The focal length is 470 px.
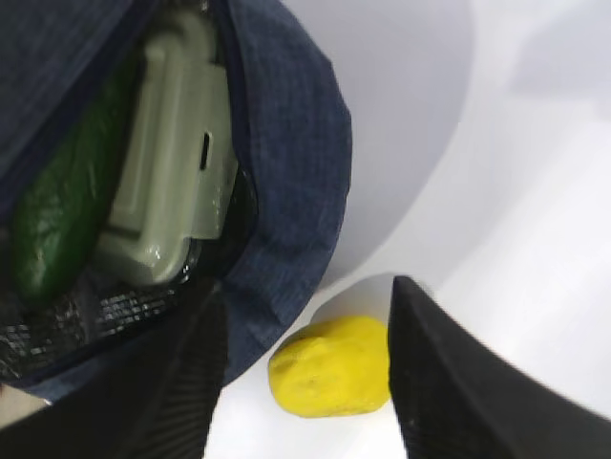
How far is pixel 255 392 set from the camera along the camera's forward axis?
31.0 centimetres

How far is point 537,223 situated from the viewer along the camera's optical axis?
21.9 centimetres

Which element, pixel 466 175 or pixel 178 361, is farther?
pixel 466 175

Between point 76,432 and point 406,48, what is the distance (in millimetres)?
269

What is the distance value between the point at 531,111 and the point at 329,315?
0.15 m

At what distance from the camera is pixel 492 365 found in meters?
0.08

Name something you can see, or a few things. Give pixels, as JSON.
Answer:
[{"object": "lemon", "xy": [334, 367]}, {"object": "lunch bag", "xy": [287, 163]}, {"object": "dark green cucumber", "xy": [62, 201]}, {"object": "lunch box", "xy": [173, 163]}]

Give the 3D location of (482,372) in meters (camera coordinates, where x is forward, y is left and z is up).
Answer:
(0.077, -0.029, -0.026)

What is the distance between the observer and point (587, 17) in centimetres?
21.9

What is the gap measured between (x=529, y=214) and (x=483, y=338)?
62mm

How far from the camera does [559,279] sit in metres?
0.21

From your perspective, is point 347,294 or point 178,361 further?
point 347,294

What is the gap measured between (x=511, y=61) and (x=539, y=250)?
0.10 m

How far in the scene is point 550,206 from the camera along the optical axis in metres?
0.22

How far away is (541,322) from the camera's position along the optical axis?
8.29 inches

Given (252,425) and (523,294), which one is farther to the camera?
(252,425)

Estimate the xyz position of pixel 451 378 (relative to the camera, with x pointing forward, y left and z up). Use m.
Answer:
(0.075, -0.023, -0.027)

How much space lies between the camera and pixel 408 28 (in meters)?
0.28
